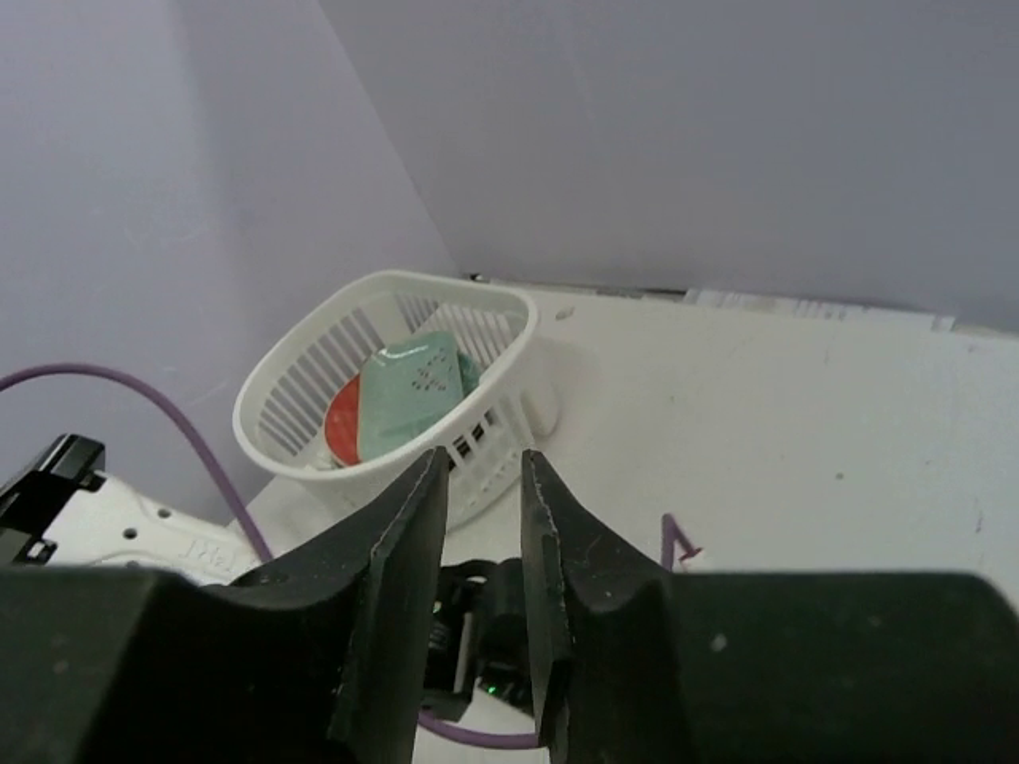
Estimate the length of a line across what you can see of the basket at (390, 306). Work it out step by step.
Physical size ≈ 41.3 cm
Opposite edges: (245, 386), (556, 408)
Size in the image = √((556 - 245)² + (408 - 386)²) = 312 px
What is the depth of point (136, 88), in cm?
74.8
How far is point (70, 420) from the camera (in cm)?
76.6
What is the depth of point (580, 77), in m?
0.743
